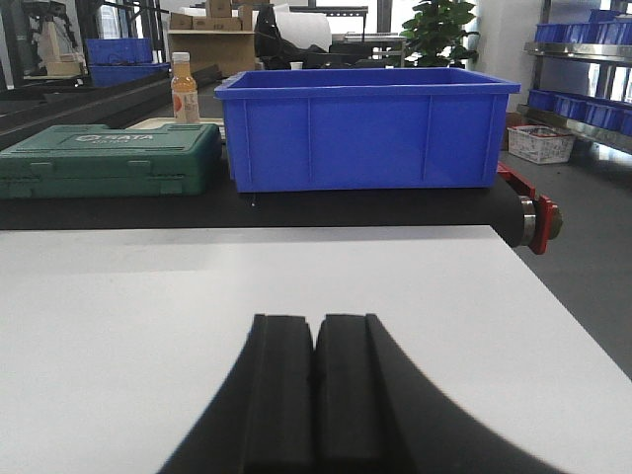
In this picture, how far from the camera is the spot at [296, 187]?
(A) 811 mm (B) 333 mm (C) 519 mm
(A)

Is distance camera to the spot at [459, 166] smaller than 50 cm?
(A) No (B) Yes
(A)

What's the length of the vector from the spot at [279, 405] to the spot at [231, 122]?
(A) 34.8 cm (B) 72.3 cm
(B)

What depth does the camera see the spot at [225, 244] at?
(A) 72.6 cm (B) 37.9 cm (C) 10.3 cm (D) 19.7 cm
(A)

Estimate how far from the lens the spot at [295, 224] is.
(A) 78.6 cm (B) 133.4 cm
(A)

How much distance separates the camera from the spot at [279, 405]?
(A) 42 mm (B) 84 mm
(B)

